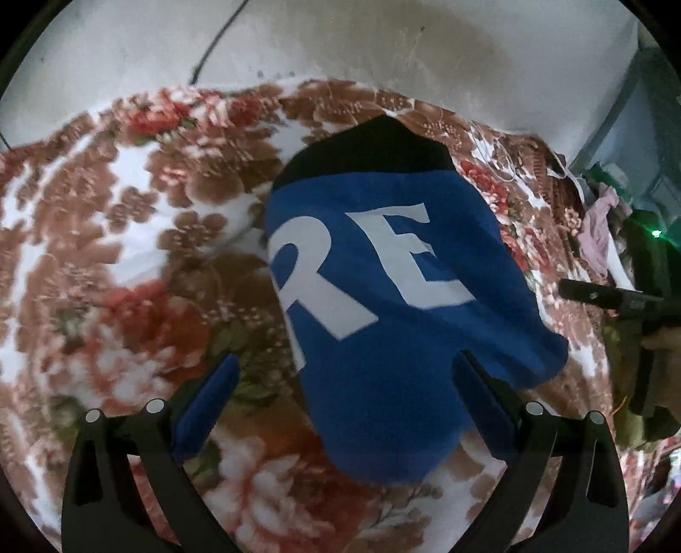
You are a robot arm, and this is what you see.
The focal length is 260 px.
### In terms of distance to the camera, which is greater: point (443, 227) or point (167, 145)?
point (167, 145)

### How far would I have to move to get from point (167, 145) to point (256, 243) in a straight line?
about 0.243 m

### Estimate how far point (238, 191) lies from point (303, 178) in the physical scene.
about 0.144 m

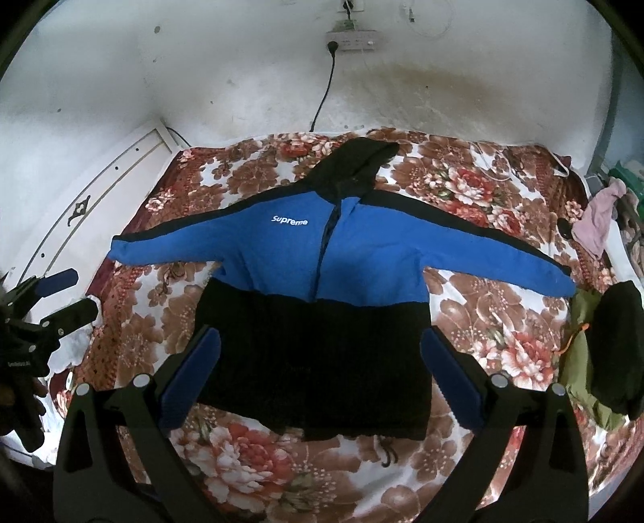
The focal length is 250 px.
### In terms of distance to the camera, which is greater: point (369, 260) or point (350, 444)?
point (369, 260)

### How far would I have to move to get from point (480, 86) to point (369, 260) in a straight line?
about 0.801 m

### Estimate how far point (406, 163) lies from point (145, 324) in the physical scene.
about 0.951 m

